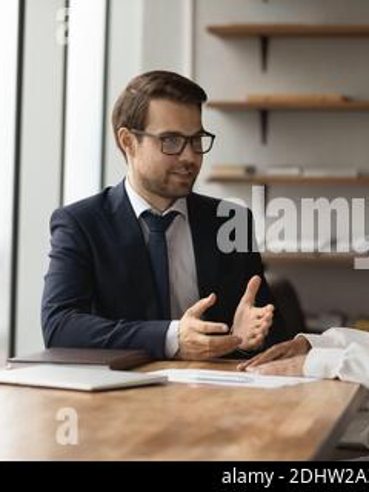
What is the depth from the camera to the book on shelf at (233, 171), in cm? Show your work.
Opposite edges: (211, 170), (256, 171)
Real size parallel to the image plane ≈ 22.0 cm
Size in pixels = sqrt((256 - 211)^2 + (171 - 170)^2) = 45 px
Focal length ≈ 1070 px
Depth = focal length * real size / size in pixels = 1070 * 22.0 / 45 = 523.1 cm
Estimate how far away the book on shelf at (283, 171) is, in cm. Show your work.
Opposite edges: (264, 171), (302, 171)
Real size parallel to the image plane ≈ 18.6 cm
Size in pixels = 302 - 264 = 38 px
Depth = focal length * real size / size in pixels = 1070 * 18.6 / 38 = 523.7 cm
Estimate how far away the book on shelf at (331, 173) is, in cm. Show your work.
Opposite edges: (302, 172), (359, 173)
Real size parallel to the image plane ≈ 27.8 cm
Size in pixels = sqrt((359 - 302)^2 + (173 - 172)^2) = 57 px
Depth = focal length * real size / size in pixels = 1070 * 27.8 / 57 = 521.9 cm
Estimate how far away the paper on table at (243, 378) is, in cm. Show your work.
Opposite edges: (152, 373), (313, 381)
Real size parallel to the image plane ≈ 30.8 cm
Size in pixels = sqrt((313 - 152)^2 + (381 - 373)^2) = 161 px
Depth = focal length * real size / size in pixels = 1070 * 30.8 / 161 = 204.7 cm
